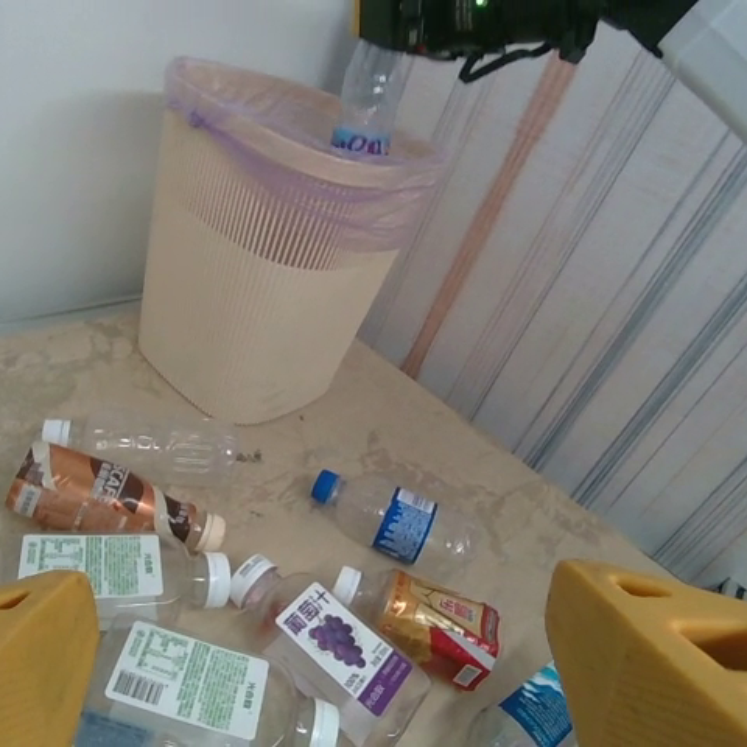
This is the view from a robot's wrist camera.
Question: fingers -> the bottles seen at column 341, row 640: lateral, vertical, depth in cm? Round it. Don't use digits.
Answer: Right by two centimetres / down by twenty-nine centimetres / forward by twenty-three centimetres

